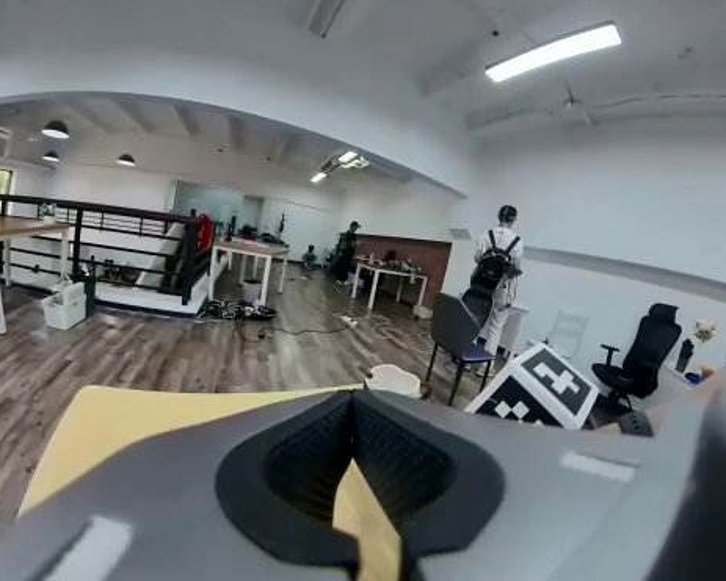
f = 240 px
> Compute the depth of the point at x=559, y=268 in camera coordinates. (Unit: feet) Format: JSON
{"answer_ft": 8}
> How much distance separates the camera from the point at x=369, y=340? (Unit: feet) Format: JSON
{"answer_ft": 9}
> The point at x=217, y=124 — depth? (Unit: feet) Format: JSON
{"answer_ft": 13}
